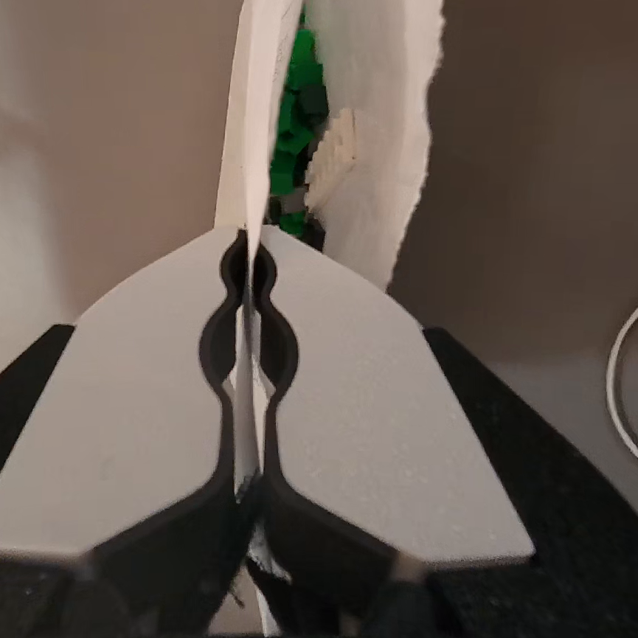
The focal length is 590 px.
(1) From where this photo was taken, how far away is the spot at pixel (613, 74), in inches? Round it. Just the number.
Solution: 9
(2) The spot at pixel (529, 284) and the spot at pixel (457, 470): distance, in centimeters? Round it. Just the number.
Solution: 19
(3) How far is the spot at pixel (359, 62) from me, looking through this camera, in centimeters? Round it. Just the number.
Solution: 13
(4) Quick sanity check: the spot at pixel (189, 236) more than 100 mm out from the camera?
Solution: Yep.
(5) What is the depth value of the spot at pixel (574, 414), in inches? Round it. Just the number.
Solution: 10
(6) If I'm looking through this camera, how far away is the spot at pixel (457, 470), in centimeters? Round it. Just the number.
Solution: 8
